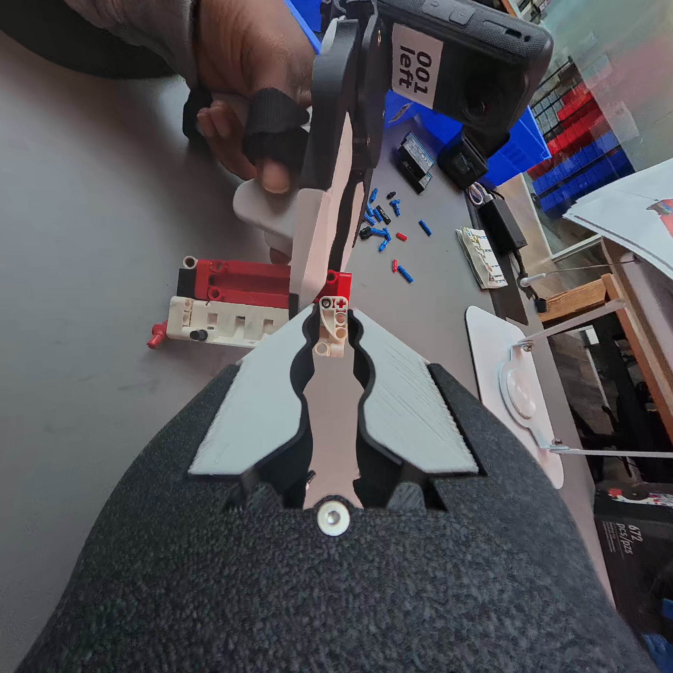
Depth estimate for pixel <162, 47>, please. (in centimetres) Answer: 16.8 cm
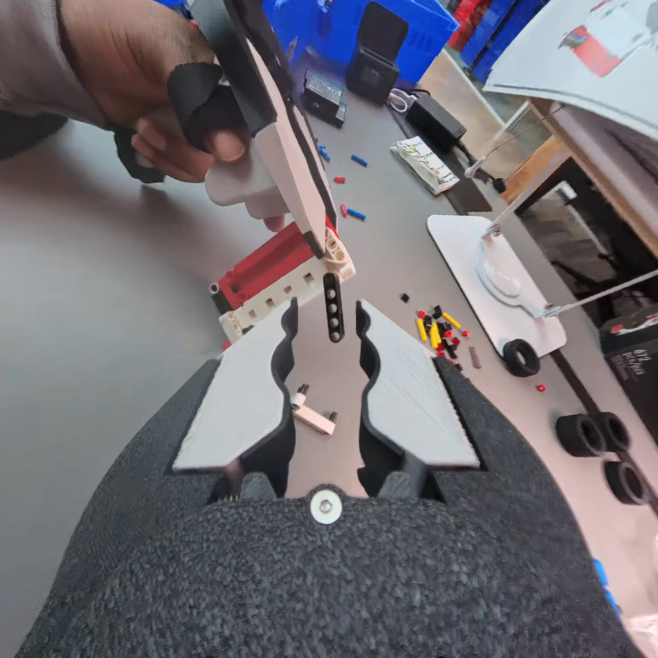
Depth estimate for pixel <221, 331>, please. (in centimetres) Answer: 20.1 cm
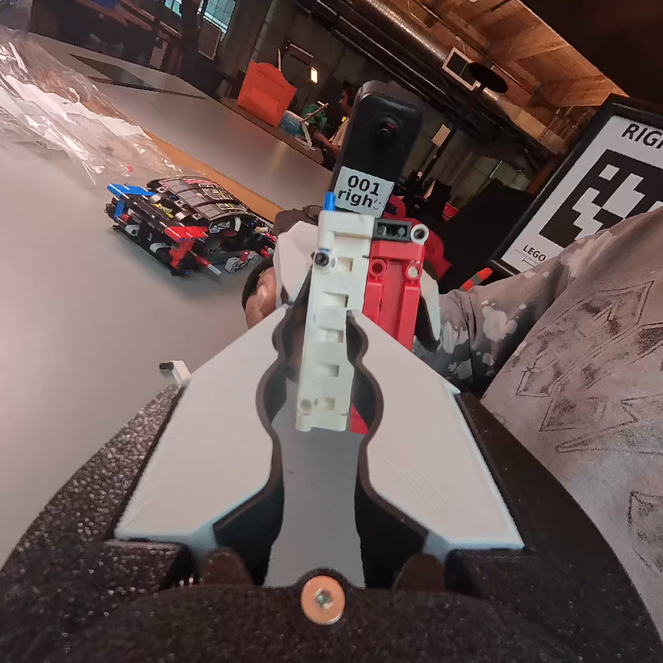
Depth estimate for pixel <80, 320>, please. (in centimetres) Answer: 26.8 cm
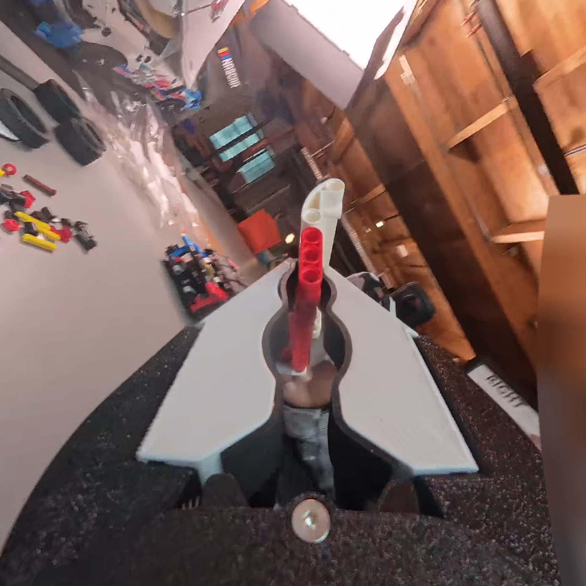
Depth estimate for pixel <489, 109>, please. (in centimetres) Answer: 338.9 cm
